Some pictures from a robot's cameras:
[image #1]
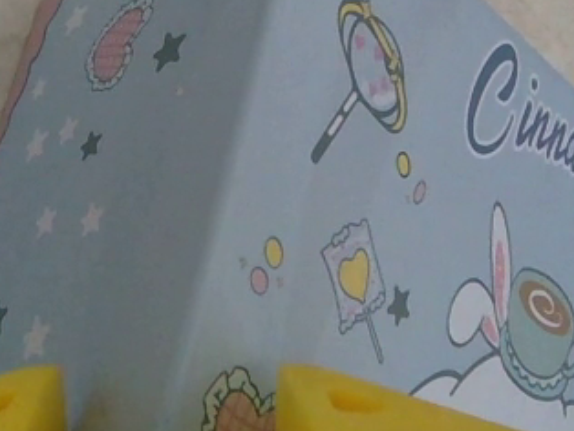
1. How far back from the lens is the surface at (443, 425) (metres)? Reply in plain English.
0.079 m, roughly.
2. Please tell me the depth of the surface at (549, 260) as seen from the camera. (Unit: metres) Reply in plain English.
The depth is 0.156 m.
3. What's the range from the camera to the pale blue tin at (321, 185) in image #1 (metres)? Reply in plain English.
0.103 m.
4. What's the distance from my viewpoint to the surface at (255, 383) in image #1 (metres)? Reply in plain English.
It's 0.095 m away.
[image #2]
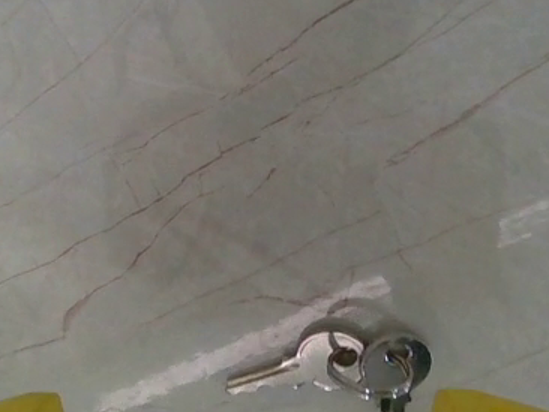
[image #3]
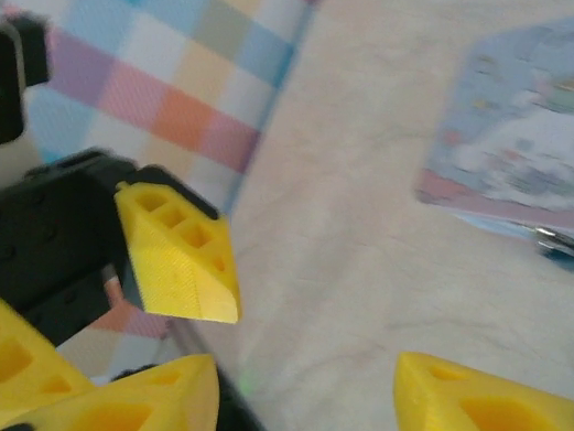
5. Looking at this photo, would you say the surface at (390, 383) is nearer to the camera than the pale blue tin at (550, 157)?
No
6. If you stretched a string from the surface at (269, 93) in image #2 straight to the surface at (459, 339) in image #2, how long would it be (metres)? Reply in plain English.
Approximately 0.060 m.
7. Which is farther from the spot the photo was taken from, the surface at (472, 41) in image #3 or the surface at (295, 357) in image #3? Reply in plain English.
The surface at (295, 357) in image #3 is deeper.
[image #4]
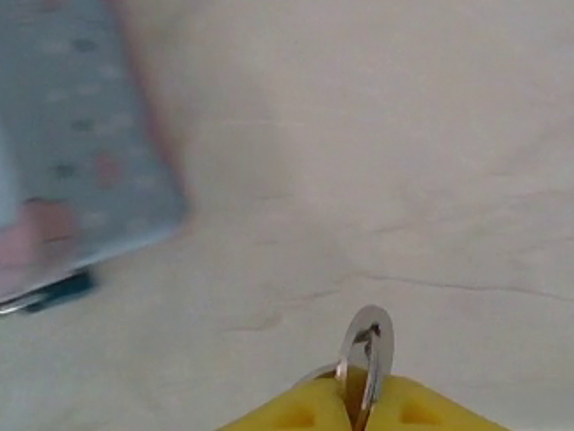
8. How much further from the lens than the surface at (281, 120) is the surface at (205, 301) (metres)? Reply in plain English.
It's 0.042 m farther away.
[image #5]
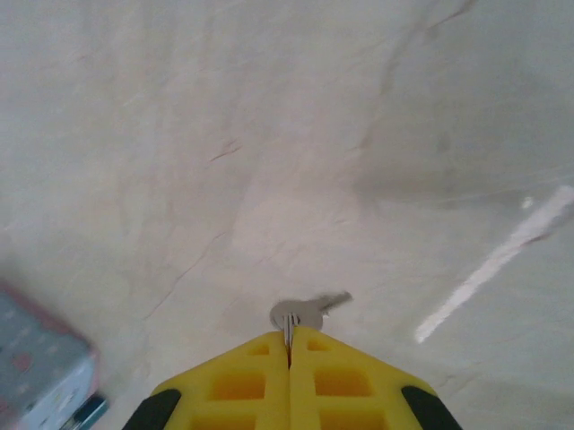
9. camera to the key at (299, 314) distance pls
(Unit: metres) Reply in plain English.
0.167 m.
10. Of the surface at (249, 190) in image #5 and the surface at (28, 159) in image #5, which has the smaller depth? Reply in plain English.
That's the surface at (249, 190) in image #5.
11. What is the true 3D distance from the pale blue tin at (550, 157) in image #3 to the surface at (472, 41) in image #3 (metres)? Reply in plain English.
Roughly 0.229 m.
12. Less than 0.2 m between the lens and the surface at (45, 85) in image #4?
No
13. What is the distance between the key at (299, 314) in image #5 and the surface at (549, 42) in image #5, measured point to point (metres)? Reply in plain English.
My estimate is 0.134 m.
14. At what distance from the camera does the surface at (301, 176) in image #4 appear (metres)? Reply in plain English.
It's about 0.258 m away.
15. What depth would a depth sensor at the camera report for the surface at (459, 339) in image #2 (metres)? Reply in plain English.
That's 0.116 m.
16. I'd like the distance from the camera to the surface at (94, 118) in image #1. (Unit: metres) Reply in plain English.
Maybe 0.115 m.
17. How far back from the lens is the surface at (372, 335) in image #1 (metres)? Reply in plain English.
About 0.113 m from the camera.
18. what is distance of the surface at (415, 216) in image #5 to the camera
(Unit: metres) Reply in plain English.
Depth: 0.123 m.
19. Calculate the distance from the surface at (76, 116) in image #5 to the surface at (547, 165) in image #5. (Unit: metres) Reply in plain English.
Looks like 0.191 m.
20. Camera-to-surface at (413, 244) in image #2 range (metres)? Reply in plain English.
It's about 0.110 m away.
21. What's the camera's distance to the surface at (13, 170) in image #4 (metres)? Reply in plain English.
Close to 0.231 m.
